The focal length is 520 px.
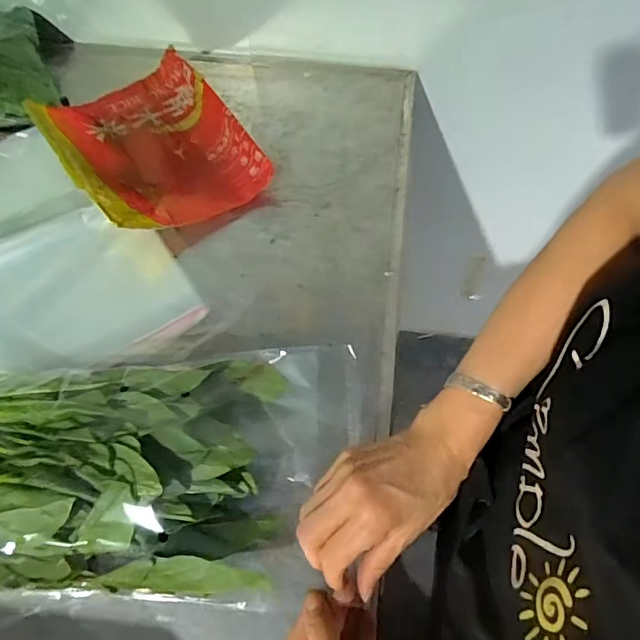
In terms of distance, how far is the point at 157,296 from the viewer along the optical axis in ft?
1.878

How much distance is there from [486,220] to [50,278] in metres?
0.767

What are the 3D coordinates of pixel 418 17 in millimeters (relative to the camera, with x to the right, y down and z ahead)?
(132, -403, 689)

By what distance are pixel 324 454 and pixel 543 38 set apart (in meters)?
0.625

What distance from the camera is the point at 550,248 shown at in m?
0.379

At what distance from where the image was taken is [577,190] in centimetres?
92.8

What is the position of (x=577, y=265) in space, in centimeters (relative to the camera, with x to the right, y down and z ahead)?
(17.9, -3.8, 36.0)

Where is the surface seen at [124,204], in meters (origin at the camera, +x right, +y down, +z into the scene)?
(-0.225, -0.133, 0.598)

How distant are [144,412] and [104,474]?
2.23 inches

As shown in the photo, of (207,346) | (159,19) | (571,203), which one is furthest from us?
(571,203)

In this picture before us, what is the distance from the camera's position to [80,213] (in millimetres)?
596

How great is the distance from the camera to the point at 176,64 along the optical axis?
2.357 ft

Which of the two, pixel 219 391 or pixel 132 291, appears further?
pixel 132 291

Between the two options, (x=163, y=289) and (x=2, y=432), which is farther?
(x=163, y=289)

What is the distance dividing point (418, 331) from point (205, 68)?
3.027 feet

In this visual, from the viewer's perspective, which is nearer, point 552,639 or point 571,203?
point 552,639

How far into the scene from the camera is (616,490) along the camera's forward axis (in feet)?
0.642

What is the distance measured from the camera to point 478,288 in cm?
125.3

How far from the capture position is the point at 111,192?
597mm

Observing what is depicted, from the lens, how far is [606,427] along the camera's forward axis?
0.212 metres

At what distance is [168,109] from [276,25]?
0.193 m

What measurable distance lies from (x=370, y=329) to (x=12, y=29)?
0.638 meters

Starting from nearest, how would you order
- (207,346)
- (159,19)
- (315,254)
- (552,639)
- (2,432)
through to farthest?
(552,639) → (2,432) → (207,346) → (315,254) → (159,19)
